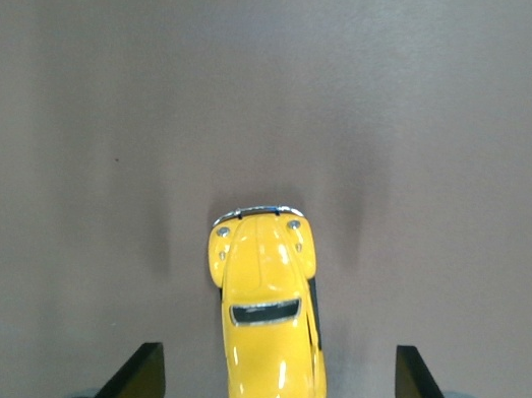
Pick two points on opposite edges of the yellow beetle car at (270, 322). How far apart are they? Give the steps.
Actual size ≈ 4.2 cm
Edge pixels: (223, 329), (318, 315)
Size in pixels = √((318 − 223)² + (329 − 315)²) = 96 px
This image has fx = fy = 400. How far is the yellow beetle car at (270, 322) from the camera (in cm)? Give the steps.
Distance from the camera = focal length × actual size / size in pixels = 400 × 4.2 / 96 = 17.5 cm
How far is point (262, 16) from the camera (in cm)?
17.3
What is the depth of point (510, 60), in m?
0.184
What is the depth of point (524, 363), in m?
0.203
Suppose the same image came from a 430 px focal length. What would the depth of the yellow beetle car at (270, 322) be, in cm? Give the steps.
Distance from the camera = focal length × actual size / size in pixels = 430 × 4.2 / 96 = 18.8 cm
